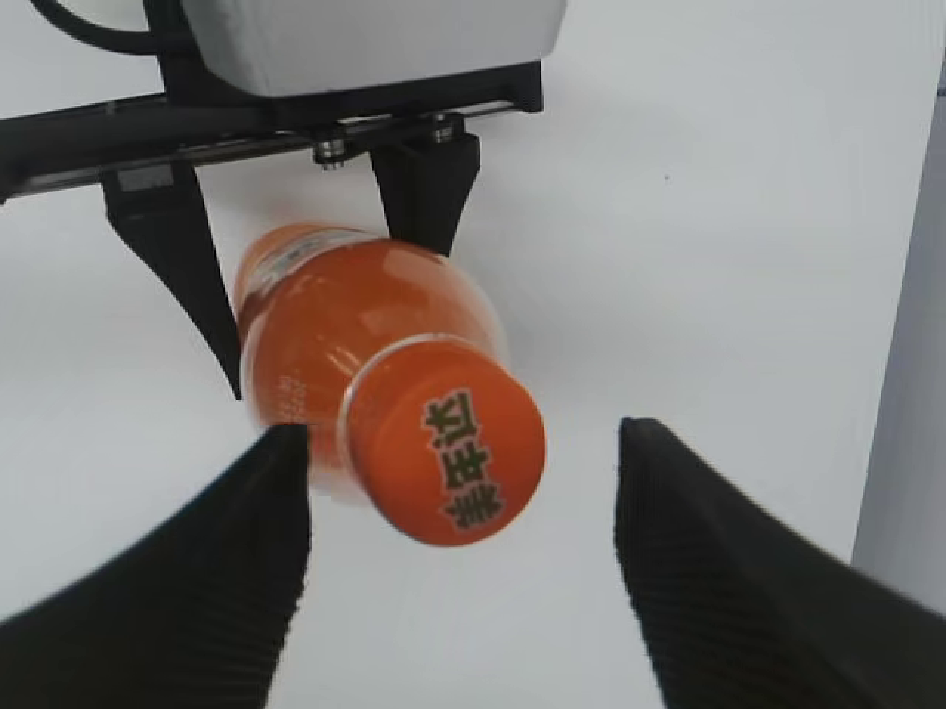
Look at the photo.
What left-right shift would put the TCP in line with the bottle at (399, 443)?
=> left 1.0 centimeters
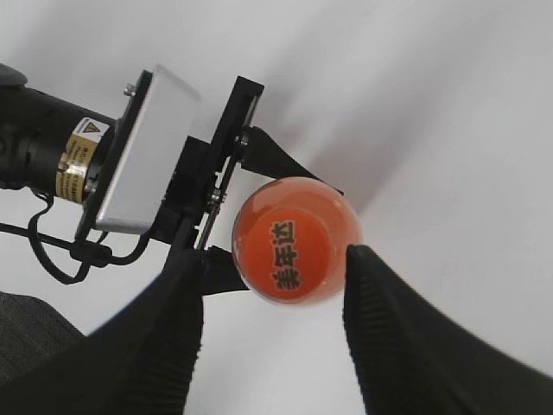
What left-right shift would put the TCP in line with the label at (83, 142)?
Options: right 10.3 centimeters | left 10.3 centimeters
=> left 10.3 centimeters
